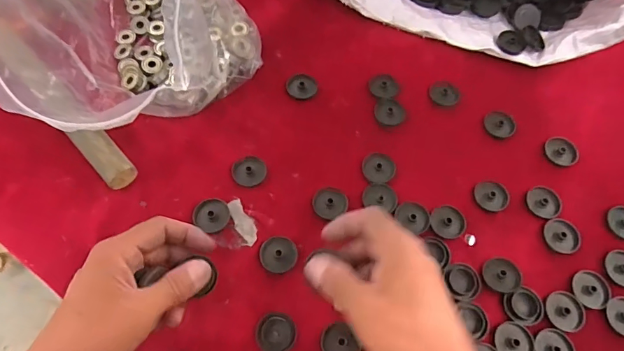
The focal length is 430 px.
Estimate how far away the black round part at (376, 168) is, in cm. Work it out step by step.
Edges: (361, 168), (396, 168)
Physical size ≈ 3.5 cm
Apparent size = 396 - 361 = 35 px
Distance from the camera = focal length * physical size / apparent size = 430 * 3.5 / 35 = 43.0 cm
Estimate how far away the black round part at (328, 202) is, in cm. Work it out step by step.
Edges: (312, 204), (348, 204)
Physical size ≈ 3.5 cm
Apparent size = 348 - 312 = 36 px
Distance from the camera = focal length * physical size / apparent size = 430 * 3.5 / 36 = 41.8 cm
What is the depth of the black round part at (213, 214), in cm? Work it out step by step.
Edges: (192, 216), (230, 216)
Physical size ≈ 3.5 cm
Apparent size = 230 - 192 = 38 px
Distance from the camera = focal length * physical size / apparent size = 430 * 3.5 / 38 = 39.6 cm
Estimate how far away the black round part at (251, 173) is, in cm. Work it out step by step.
Edges: (231, 171), (267, 171)
Physical size ≈ 3.5 cm
Apparent size = 267 - 231 = 36 px
Distance from the camera = focal length * physical size / apparent size = 430 * 3.5 / 36 = 41.8 cm
